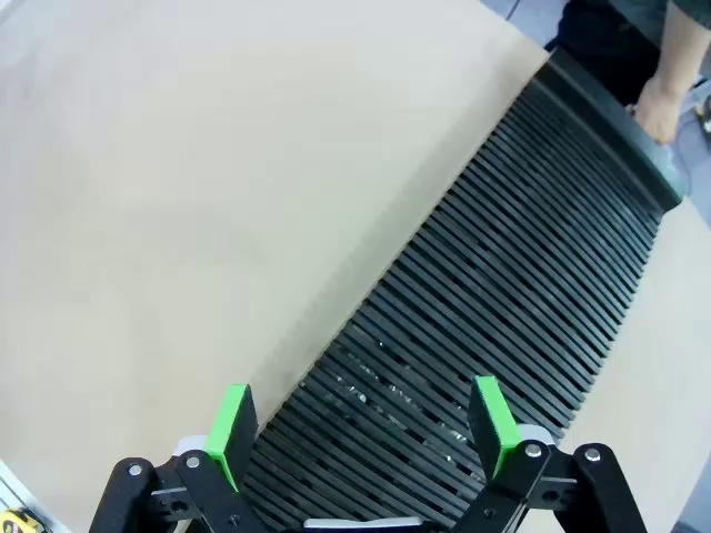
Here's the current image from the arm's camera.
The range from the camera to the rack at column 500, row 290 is 25.2 centimetres.
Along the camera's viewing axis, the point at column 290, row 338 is 24.7 centimetres out.
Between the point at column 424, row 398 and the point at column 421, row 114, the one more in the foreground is the point at column 424, row 398.
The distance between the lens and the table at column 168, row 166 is 25.4 centimetres.
